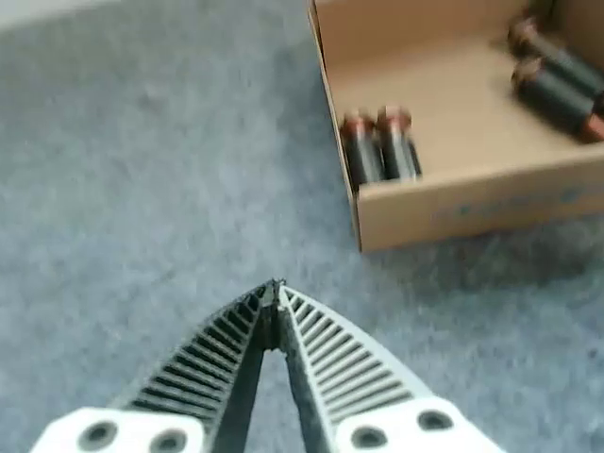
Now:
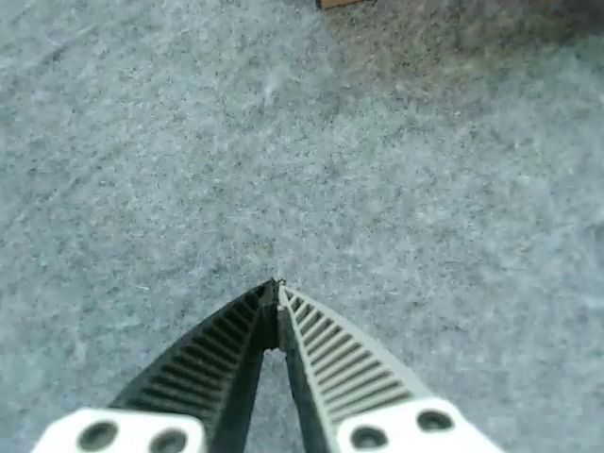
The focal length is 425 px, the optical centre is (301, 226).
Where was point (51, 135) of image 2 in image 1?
[158, 334]
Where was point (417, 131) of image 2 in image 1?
[437, 347]
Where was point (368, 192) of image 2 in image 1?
hidden
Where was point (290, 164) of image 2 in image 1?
hidden
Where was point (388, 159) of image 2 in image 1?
[416, 368]
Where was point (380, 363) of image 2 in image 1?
on the gripper
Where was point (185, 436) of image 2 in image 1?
on the gripper
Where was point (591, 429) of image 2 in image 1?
out of view
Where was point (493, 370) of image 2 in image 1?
out of view
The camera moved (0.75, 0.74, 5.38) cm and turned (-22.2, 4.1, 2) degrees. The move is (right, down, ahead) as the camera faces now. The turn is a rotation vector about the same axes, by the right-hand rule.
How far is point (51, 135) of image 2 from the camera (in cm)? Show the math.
In image 1: (158, 334)
Lens distortion: small
Corrected for the turn = (158, 334) rotated by (22.2, -4.1, -2) degrees = (128, 173)
Shift in x = 128 - 51 = 77 px
Pixels from centre = 128 - 301 = -173 px
Depth = (focal length * move right - pixels from centre * move ahead) / shift = (425 * 0.75 - (-173) * 5.38) / 77 = (318.75 - (-930.74)) / 77 = 1249.49 / 77 = 16.2 cm
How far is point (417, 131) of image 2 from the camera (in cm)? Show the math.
In image 1: (437, 347)
Lens distortion: small
Corrected for the turn = (437, 347) rotated by (22.2, -4.1, -2) degrees = (401, 174)
Shift in y = 174 - 131 = 43 px
Pixels from centre = 174 - 226 = -52 px
Depth = (focal length * move down - pixels from centre * move ahead) / shift = (425 * 0.74 - (-52) * 5.38) / 43 = (314.5 - (-279.76)) / 43 = 594.26 / 43 = 13.8 cm
